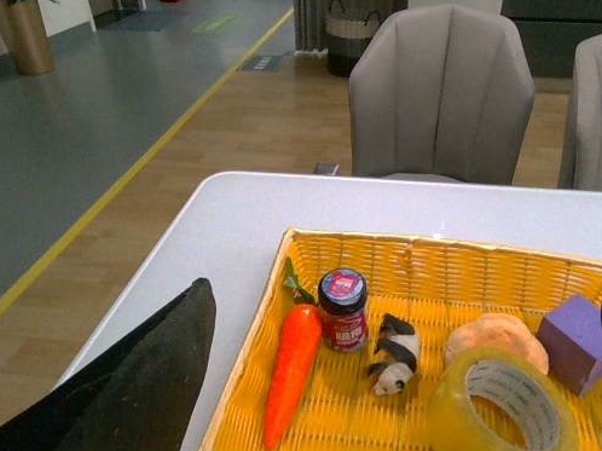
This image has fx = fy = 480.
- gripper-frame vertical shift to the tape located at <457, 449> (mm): down 269
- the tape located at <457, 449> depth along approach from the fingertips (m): 0.136
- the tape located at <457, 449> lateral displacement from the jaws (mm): right 64
